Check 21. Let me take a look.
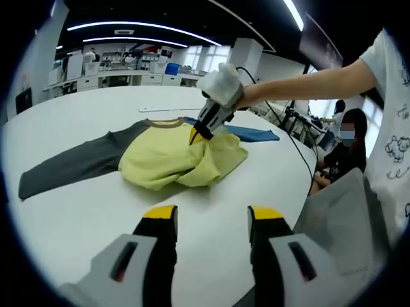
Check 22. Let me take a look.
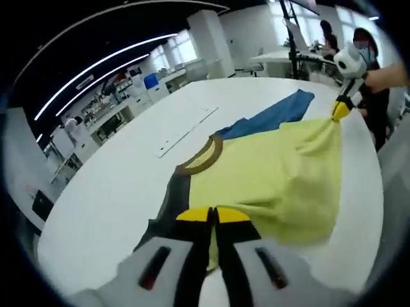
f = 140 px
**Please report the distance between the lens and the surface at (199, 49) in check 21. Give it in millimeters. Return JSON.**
{"result_mm": 5434}

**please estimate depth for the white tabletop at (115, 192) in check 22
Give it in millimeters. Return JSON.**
{"result_mm": 311}

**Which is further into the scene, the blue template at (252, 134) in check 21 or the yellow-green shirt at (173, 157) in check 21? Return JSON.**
{"result": "blue template"}

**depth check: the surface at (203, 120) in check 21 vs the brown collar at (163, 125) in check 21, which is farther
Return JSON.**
{"result": "brown collar at (163, 125) in check 21"}

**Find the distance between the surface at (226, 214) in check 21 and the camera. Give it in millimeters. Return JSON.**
{"result_mm": 211}

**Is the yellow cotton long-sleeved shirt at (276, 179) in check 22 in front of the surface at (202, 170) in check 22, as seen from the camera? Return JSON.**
{"result": true}

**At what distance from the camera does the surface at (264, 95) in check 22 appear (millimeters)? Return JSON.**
{"result_mm": 505}

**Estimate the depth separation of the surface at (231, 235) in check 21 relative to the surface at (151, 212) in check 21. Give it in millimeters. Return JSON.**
{"result_mm": 86}

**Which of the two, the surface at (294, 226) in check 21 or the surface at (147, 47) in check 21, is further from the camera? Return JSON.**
{"result": "surface at (147, 47) in check 21"}

